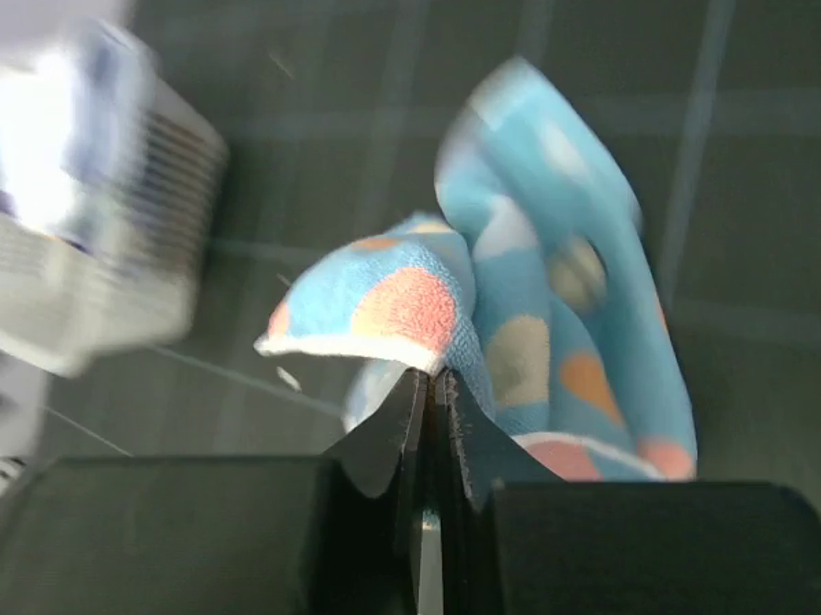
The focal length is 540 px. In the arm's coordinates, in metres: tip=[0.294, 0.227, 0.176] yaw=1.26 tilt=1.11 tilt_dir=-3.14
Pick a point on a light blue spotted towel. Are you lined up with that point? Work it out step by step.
Light blue spotted towel: at (569, 342)
Going straight down, the gripper lands at: (566, 393)
Error right in the image ≈ -0.003 m
Error up in the image ≈ 0.025 m
Image right, in the arm's axes = (cos(yaw), sin(yaw)) = (cos(1.26), sin(1.26)) = (0.306, 0.952)
Image up, in the arm's axes = (-sin(yaw), cos(yaw)) = (-0.952, 0.306)
Move = error right × image right + error up × image up = -0.003 × (0.306, 0.952) + 0.025 × (-0.952, 0.306) = (-0.025, 0.005) m
Goal = tip + move = (0.294, 0.227) + (-0.025, 0.005) = (0.269, 0.232) m
Length of the move = √((-0.025)² + 0.005²) = 0.025 m
Lined up (within 0.02 m)? 0.025 ≥ 0.02, so no
